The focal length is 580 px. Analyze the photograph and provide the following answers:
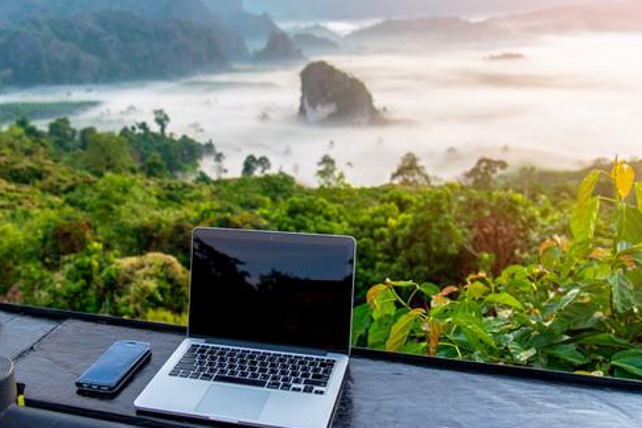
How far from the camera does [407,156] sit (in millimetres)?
19464

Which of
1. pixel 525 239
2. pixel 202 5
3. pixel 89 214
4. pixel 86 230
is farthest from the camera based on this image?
pixel 202 5

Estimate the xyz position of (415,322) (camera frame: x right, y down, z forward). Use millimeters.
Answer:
(178, 206, 1111)

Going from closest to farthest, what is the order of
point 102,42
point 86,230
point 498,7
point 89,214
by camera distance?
point 86,230
point 89,214
point 498,7
point 102,42

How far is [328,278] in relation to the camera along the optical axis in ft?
2.93

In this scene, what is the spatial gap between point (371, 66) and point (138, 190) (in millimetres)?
29096

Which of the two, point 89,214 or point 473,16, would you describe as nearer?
point 89,214

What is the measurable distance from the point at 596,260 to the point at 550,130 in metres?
24.3

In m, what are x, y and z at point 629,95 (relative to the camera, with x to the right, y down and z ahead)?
(10.75, -4.14, 20.62)

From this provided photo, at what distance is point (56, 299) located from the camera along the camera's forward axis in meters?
4.05

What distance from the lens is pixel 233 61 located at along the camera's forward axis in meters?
46.2

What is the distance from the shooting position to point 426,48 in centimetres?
3254

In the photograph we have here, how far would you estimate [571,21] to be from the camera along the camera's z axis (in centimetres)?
2265

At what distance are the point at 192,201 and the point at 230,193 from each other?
5.60 feet

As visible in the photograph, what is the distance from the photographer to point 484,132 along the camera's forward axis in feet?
89.5

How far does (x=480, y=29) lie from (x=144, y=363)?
32.7 meters

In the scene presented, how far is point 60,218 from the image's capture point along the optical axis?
244 inches

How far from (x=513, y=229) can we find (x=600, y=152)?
17306mm

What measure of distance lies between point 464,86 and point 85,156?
63.8ft

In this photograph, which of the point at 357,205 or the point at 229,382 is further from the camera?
the point at 357,205

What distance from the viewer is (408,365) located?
2.83ft

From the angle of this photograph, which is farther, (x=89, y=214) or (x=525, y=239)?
(x=89, y=214)

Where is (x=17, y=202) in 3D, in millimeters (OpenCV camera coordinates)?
(-5463, -201, 10196)
